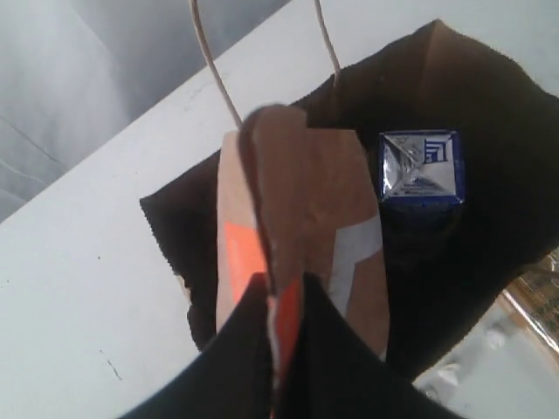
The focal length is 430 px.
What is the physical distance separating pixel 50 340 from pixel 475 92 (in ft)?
1.650

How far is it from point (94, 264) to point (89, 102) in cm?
25.7

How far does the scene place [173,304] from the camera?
0.493 meters

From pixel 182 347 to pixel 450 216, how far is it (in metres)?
0.343

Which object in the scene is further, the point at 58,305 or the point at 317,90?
the point at 58,305

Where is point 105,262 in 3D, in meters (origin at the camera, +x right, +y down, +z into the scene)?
(-0.212, 0.088, 0.529)

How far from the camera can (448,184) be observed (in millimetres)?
227

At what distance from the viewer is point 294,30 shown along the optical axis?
25.80 inches

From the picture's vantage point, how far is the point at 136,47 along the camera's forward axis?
2.050 feet

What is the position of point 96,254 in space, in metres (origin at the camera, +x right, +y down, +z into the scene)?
(-0.225, 0.080, 0.536)

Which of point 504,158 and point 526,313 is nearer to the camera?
point 504,158

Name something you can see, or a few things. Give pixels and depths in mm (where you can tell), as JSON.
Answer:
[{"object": "carton", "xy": [420, 165], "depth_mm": 235}, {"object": "pouch", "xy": [307, 193]}]

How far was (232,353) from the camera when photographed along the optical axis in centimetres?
7.7

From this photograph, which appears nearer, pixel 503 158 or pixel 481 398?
pixel 503 158

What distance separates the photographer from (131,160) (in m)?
0.592

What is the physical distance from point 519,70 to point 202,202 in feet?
0.651

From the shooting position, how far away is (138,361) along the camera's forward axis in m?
0.471

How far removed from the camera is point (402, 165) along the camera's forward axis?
0.779ft
